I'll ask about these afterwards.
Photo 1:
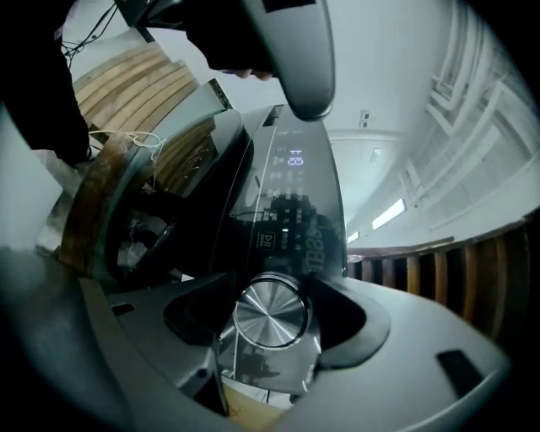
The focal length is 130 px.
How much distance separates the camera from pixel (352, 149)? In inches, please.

Approximately 55.7 in.

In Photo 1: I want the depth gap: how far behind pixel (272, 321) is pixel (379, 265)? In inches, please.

It's 41.4 in farther away.

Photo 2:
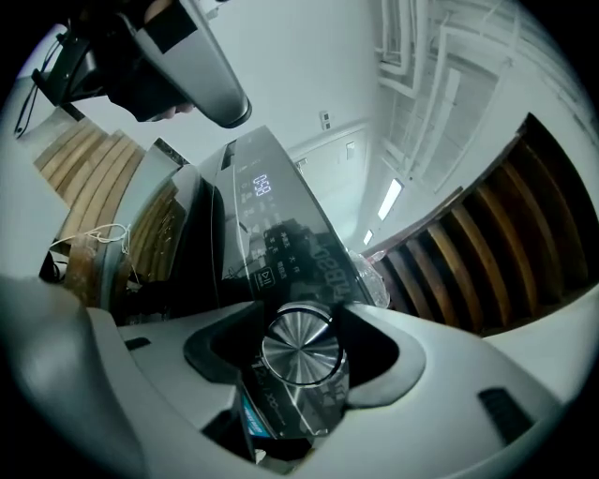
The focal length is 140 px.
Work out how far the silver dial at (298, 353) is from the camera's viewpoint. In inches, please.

Its depth is about 3.1 in.

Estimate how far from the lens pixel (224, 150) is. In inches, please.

Around 12.0 in.

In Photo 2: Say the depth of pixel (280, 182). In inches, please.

Pixel (280, 182) sits about 6.6 in away.

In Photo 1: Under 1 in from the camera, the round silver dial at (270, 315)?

No

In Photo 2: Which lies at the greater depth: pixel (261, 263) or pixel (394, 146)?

Pixel (394, 146) is more distant.

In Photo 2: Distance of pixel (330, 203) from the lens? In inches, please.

Pixel (330, 203) sits about 103.0 in away.

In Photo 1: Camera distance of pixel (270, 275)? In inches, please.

Close to 3.6 in.

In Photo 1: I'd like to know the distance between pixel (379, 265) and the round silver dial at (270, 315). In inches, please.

roughly 66.8 in

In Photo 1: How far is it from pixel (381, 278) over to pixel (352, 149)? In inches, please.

approx 63.8 in

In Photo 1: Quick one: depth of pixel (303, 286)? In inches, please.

Its depth is about 3.4 in.

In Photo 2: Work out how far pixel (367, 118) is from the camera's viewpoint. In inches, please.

Its depth is about 50.0 in.

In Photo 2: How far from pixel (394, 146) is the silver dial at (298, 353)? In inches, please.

About 91.7 in apart.

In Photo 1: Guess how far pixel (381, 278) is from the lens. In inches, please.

41.0 in from the camera.

